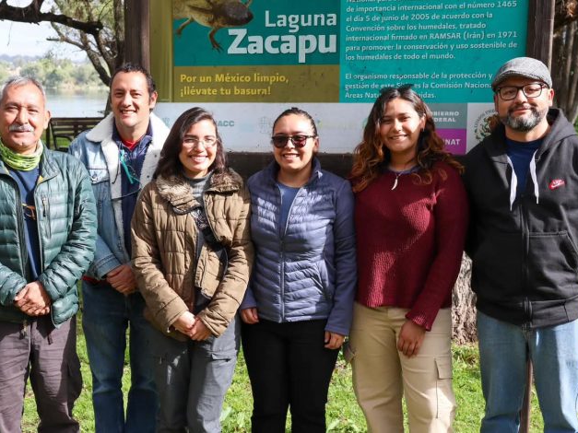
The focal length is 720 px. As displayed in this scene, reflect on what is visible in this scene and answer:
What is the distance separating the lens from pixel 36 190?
3.15 meters

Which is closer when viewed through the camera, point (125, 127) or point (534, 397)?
point (125, 127)

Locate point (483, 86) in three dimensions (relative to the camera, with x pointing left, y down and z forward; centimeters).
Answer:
(-105, -70, 390)

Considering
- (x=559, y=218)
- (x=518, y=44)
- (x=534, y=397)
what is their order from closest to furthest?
1. (x=559, y=218)
2. (x=518, y=44)
3. (x=534, y=397)

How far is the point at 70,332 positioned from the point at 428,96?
2.23m

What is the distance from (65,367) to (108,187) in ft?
2.86

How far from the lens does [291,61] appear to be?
13.4 feet

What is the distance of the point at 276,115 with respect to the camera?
163 inches

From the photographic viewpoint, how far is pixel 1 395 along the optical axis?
321cm

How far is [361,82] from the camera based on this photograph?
4.02m

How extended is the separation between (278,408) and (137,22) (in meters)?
2.34

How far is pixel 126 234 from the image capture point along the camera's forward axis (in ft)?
11.5

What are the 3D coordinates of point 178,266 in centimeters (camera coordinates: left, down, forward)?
(50, 22, 322)

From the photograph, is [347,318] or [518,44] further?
[518,44]

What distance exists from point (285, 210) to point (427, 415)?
43.2 inches

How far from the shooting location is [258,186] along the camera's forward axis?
132 inches

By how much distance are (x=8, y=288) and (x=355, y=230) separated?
1.53m

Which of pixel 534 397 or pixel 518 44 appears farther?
pixel 534 397

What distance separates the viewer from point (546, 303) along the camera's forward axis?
9.97ft

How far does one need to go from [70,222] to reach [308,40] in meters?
1.69

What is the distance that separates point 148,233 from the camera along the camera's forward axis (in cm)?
326

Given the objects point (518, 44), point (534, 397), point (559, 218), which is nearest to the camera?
point (559, 218)

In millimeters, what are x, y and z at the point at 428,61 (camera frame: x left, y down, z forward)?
(-755, -843, 3927)
